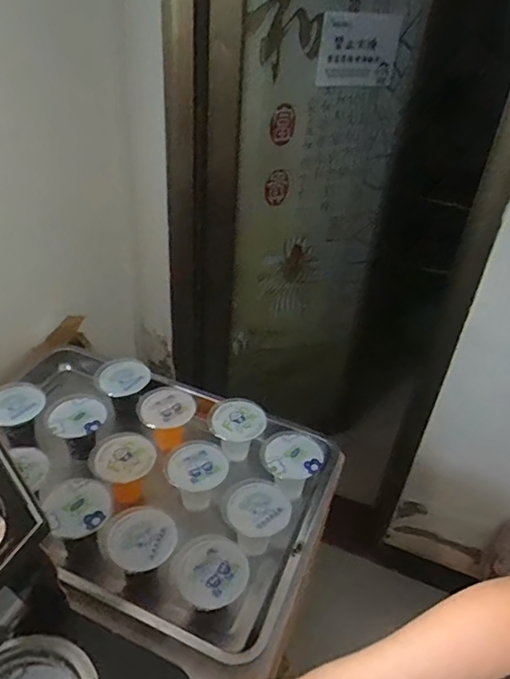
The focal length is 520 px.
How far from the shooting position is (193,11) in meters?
0.988

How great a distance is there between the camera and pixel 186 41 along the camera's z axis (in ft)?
3.371

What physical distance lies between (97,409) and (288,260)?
0.828 m

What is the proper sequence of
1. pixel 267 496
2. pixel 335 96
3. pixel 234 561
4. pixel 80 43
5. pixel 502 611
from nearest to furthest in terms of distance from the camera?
pixel 502 611 → pixel 234 561 → pixel 267 496 → pixel 80 43 → pixel 335 96

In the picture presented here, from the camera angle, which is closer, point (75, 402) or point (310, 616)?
point (75, 402)

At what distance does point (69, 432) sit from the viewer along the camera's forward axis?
79.9cm

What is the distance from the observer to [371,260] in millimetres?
1496

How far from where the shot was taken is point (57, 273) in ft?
4.578

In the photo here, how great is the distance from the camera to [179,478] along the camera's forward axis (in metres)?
0.744

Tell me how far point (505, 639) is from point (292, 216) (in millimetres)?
1213

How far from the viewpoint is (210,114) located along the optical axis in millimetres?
1170

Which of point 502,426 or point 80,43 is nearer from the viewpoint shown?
point 80,43

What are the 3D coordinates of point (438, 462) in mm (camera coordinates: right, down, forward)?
(497, 333, 1422)

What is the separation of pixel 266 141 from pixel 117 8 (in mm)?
450

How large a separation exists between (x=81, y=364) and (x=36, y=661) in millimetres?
623

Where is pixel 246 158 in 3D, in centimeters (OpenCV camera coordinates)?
(-2.1, -46.2, 133.9)

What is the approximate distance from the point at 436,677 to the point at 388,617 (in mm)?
1350

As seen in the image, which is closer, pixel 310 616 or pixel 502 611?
pixel 502 611

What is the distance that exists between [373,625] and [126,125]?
5.122ft

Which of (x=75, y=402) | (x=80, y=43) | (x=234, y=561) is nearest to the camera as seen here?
(x=234, y=561)

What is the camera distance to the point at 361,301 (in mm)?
1614

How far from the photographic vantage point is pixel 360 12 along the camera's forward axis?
40.50 inches

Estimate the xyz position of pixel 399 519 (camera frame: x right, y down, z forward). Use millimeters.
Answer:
(418, 522, 1520)
